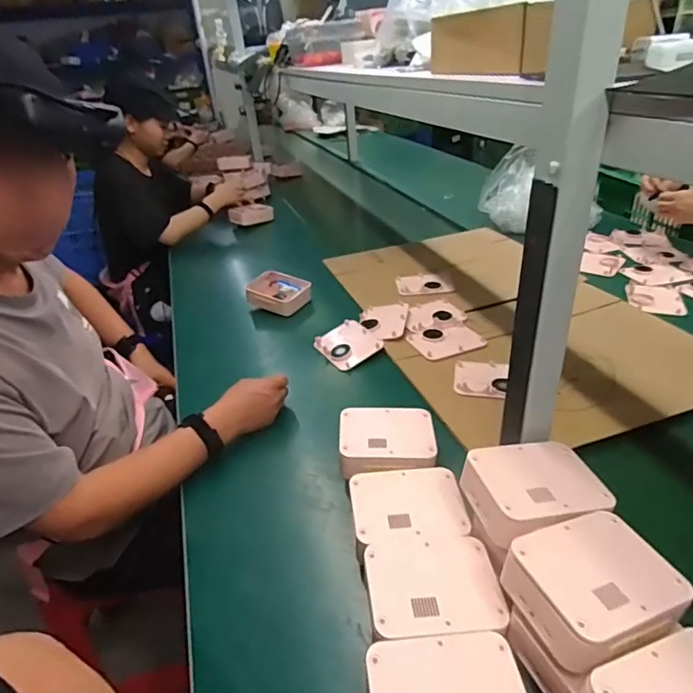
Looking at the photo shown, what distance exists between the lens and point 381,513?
563mm

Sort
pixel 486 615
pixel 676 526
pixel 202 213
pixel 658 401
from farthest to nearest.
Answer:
pixel 202 213
pixel 658 401
pixel 676 526
pixel 486 615

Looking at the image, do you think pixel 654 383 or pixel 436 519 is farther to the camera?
pixel 654 383

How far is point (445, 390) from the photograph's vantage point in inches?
32.11

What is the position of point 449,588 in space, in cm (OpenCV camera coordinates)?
(10.0, 23.4, 48.6)

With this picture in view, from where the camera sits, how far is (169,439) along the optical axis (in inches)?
27.16

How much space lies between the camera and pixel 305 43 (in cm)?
133.3

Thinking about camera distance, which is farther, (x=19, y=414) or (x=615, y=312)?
(x=615, y=312)

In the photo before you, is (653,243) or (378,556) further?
(653,243)

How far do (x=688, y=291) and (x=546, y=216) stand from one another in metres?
0.779

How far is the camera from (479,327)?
3.155ft

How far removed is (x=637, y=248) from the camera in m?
1.228

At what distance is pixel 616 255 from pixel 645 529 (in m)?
0.769

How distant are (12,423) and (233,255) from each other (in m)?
1.157

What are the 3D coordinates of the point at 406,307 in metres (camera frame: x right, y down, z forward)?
(0.124, -0.081, 1.036)

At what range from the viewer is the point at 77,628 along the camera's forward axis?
957 millimetres

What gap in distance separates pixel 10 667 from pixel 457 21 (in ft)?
2.544

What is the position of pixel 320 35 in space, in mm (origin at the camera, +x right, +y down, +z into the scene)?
(-70, -855, 1377)

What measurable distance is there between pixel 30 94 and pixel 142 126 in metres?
1.194

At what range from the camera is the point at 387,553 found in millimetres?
518

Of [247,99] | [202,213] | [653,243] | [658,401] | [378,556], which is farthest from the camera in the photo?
[247,99]

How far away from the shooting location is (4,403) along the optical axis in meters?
0.543

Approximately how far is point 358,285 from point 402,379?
36.3 cm
